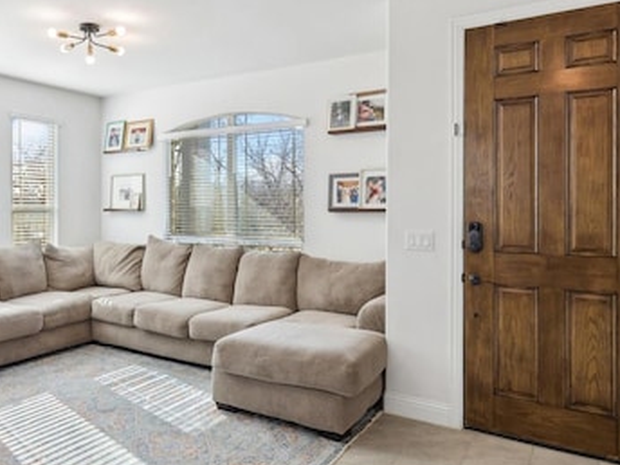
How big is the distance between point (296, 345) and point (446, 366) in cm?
89

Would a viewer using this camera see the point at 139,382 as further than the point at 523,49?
Yes

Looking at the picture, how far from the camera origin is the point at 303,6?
135 inches

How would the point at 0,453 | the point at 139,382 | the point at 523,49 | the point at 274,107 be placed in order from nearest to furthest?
1. the point at 0,453
2. the point at 523,49
3. the point at 139,382
4. the point at 274,107

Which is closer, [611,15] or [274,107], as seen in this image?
[611,15]

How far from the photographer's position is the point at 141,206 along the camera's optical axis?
5.74 m

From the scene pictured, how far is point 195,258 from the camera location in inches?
197

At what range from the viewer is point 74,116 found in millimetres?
5658

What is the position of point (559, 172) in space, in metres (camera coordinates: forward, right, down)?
(3.00, 1.27, -0.32)

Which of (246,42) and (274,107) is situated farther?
(274,107)

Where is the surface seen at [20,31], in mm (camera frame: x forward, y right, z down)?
(3571, -2142, -1487)

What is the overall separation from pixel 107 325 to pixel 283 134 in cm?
242

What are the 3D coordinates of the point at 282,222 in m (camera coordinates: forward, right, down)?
(5.04, -0.30, -0.10)

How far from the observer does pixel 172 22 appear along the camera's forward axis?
11.8ft

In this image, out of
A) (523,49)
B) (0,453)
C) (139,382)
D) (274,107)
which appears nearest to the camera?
(0,453)

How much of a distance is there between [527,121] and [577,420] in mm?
1582

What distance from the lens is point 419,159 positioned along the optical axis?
10.9 ft

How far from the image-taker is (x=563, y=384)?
3049 millimetres

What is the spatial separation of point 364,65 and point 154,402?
3189 millimetres

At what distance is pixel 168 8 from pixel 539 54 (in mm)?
2223

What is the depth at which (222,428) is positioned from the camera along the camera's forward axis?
3.09 metres

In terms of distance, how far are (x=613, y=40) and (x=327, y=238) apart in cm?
259

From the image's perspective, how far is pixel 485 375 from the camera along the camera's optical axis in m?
3.22
